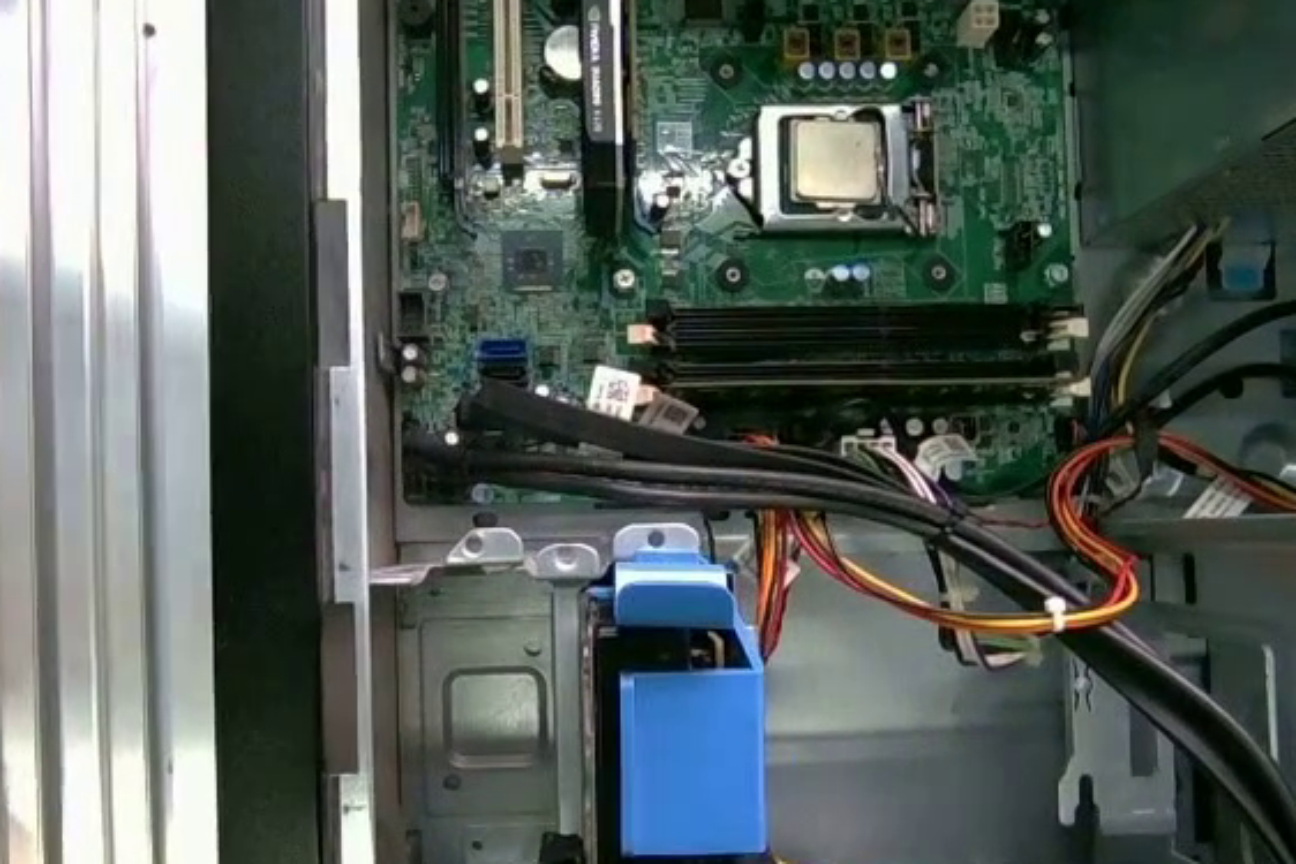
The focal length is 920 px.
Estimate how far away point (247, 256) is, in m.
0.164
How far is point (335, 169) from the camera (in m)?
0.172
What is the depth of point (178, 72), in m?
0.342
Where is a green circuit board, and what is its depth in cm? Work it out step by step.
Pixel: (713, 31)
Opposite edges: (397, 194), (1065, 178)
Size in the image = √((1065 − 397)² + (194 − 178)²) = 668 px
Real size ≈ 24.2 cm
Distance = focal length × real size / size in the image = 920 × 24.2 / 668 = 33.3 cm
